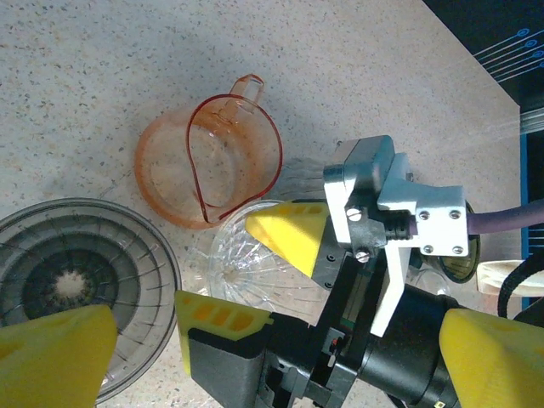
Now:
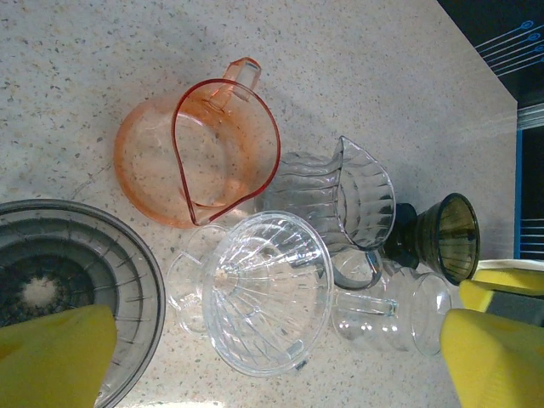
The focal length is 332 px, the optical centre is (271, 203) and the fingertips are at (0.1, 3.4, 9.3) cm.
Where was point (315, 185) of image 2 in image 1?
[317, 187]
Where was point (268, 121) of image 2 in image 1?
[271, 131]
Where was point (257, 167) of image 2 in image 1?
[263, 172]
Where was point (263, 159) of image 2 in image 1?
[268, 165]
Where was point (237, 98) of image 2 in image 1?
[243, 110]
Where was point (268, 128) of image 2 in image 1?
[271, 137]
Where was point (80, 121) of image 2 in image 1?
[104, 133]
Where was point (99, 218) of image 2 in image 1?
[125, 215]
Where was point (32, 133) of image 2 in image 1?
[64, 144]
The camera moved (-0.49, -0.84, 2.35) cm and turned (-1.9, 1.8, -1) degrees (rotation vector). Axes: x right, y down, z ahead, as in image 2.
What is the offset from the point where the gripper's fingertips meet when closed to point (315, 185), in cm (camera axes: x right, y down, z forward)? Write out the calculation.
Match in image 1: (317, 187)
Lens distortion: small
With the camera's turn undone = (317, 187) rotated by (1.9, -1.8, 1) degrees = (307, 177)
Shift in x = 307 − 315 = -8 px, too small to triangulate
Estimated depth ≈ 25.7 cm
Right of the camera = (x − centre x) × depth ÷ focal length = (315 − 271) × 25.7 ÷ 332 = 3.4 cm
Down from the camera = (y − centre y) × depth ÷ focal length = (185 − 203) × 25.7 ÷ 332 = -1.4 cm
Offset = (right, down, depth) − fingertips = (3.4, -1.4, 25.7) − (0.1, 3.4, 9.3) = (3.3, -4.8, 16.4) cm
Is that point where the fingertips would close? no
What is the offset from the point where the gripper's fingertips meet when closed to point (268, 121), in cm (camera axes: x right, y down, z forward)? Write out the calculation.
Match in image 1: (271, 131)
Lens distortion: small
With the camera's turn undone = (271, 131) rotated by (1.9, -1.8, 1) degrees = (262, 119)
Shift in x = 262 − 268 = -6 px, too small to triangulate
Estimated depth ≈ 22.2 cm
Right of the camera = (x − centre x) × depth ÷ focal length = (268 − 271) × 22.2 ÷ 332 = -0.2 cm
Down from the camera = (y − centre y) × depth ÷ focal length = (121 − 203) × 22.2 ÷ 332 = -5.5 cm
Offset = (right, down, depth) − fingertips = (-0.2, -5.5, 22.2) − (0.1, 3.4, 9.3) = (-0.3, -8.9, 12.9) cm
Is that point where the fingertips would close? no
